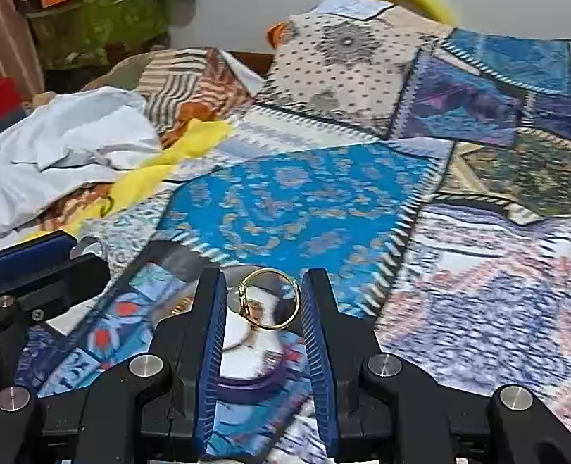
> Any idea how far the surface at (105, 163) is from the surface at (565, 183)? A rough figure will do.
29 in or so.
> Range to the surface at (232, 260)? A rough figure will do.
The surface at (232, 260) sits about 15 in away.
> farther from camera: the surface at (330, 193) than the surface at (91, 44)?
no
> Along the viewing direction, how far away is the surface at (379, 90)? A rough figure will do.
I'd estimate 25 in.
